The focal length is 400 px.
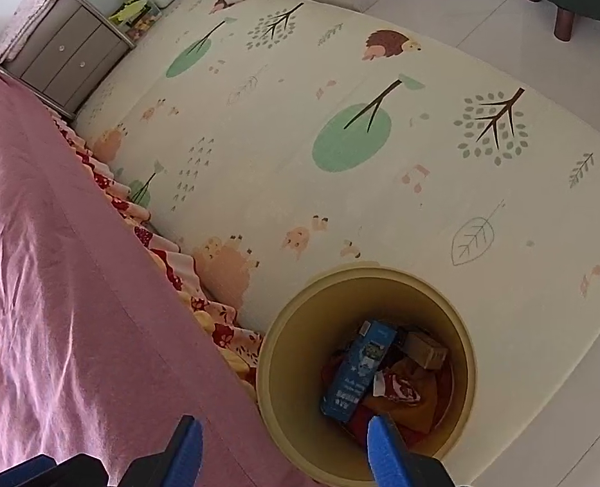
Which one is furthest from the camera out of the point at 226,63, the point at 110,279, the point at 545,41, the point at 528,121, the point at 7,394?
the point at 226,63

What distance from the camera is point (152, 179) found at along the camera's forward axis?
111.2 cm

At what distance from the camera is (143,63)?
141.3cm

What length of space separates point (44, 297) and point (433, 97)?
88.2cm

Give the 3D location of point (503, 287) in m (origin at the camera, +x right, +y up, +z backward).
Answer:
(0.386, -0.068, -0.677)

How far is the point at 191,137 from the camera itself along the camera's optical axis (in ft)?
3.637

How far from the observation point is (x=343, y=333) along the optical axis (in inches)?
27.35

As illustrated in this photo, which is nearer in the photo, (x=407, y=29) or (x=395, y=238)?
(x=395, y=238)

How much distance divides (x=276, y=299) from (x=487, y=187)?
50.7cm

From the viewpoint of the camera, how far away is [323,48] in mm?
1056

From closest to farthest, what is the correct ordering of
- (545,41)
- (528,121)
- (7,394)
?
(7,394)
(528,121)
(545,41)

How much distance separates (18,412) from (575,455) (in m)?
0.878

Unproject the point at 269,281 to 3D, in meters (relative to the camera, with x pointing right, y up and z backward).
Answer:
(-0.067, -0.083, -0.853)

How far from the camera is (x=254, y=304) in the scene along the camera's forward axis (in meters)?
0.846

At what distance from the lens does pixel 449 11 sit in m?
0.976

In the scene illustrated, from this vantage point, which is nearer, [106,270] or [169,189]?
[106,270]

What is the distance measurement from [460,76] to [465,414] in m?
0.805

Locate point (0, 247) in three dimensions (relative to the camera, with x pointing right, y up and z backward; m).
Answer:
(-0.423, 0.018, -0.446)

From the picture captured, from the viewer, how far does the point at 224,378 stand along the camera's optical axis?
17.74 inches

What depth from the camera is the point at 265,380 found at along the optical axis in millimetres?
500

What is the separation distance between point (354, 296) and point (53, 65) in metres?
1.546

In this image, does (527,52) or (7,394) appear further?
(527,52)

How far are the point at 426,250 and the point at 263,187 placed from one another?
1.355ft
